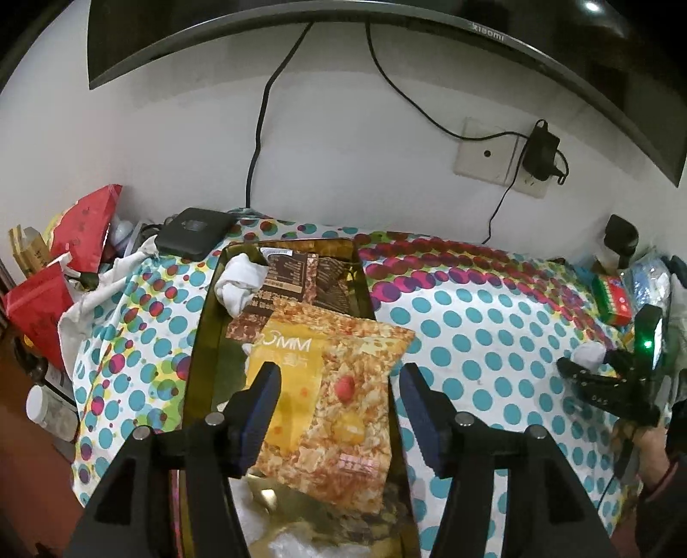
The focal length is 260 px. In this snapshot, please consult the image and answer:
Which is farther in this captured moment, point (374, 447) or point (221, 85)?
point (221, 85)

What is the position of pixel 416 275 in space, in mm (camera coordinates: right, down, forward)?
(104, -27, 342)

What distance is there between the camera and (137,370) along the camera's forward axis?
0.22 metres

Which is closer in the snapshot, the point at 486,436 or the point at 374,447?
the point at 486,436

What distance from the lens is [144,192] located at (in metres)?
0.38

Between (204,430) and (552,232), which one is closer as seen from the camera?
(204,430)

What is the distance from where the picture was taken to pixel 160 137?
302 millimetres

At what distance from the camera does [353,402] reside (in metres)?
0.15

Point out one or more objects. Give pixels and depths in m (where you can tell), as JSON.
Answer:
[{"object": "TV", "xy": [390, 10]}, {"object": "dark tray", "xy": [199, 345], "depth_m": 0.204}, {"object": "yellow-orange snack bag", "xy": [343, 386], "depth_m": 0.156}, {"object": "white sock", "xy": [241, 279], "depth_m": 0.252}, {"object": "black box", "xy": [193, 231], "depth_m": 0.352}]

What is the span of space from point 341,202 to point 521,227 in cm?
31.6

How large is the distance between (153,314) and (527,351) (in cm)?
47.5

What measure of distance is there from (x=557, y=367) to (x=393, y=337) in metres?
0.26

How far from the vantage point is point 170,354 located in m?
0.24

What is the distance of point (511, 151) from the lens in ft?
0.90

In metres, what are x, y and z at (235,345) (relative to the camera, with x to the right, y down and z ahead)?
(-0.106, 0.051, 0.252)

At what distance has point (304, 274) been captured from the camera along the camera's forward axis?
23.8 cm

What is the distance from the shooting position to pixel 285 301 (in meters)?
0.21

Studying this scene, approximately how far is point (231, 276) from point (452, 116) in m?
0.34
